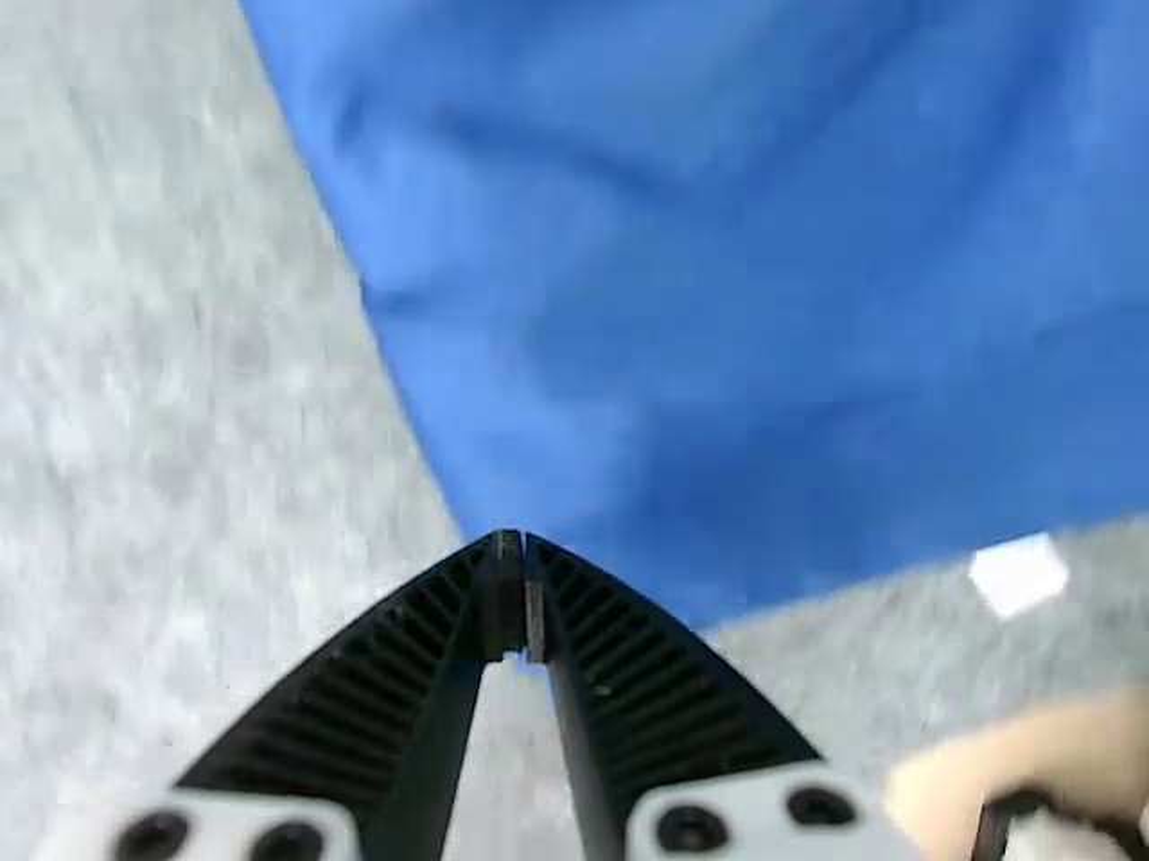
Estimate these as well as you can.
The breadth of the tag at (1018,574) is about 20 mm.
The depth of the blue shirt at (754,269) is 160 mm.
